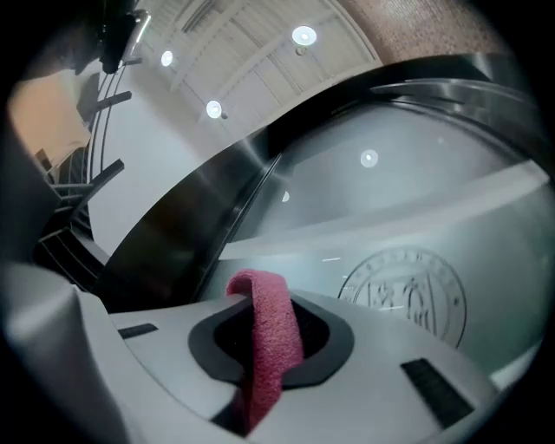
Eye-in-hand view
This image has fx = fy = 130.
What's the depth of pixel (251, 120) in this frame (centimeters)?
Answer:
Estimated at 345.4cm.
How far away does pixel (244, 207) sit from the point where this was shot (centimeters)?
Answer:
45.2cm or so.
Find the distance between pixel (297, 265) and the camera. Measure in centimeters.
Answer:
Looks like 18.2cm.
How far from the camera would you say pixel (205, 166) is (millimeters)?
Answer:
It's 495mm away.
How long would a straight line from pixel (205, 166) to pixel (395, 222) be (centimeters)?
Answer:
Roughly 62.6cm in a straight line.
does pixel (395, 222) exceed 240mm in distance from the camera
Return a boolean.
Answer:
False
